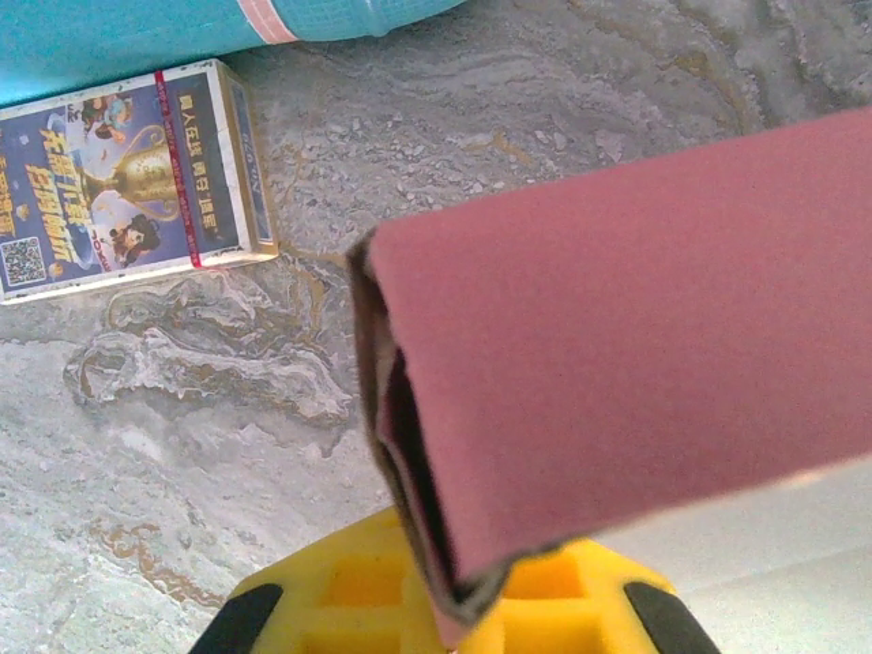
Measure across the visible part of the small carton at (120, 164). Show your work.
Actual size ≈ 5.9 cm
Edges: (107, 86), (140, 278)
Size in pixels = √((140 − 107)² + (278 − 86)²) = 195 px
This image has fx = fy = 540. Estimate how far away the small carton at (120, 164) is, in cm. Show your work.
Depth = focal length × actual size ÷ size in pixels = 540 × 5.9 ÷ 195 = 16.3 cm
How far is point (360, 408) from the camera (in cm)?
18.5
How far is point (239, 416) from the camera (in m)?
0.186
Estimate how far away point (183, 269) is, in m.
0.165
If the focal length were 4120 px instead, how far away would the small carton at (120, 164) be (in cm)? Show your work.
Depth = focal length × actual size ÷ size in pixels = 4120 × 5.9 ÷ 195 = 124.7 cm
